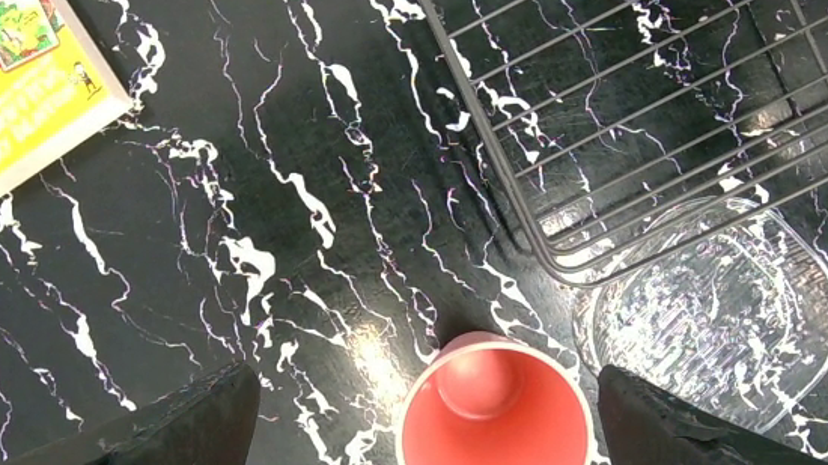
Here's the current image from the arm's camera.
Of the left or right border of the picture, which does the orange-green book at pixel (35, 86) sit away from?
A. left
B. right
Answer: B
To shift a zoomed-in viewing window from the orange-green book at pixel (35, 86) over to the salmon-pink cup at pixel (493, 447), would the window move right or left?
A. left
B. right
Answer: B
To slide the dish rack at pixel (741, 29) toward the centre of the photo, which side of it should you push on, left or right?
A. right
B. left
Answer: A
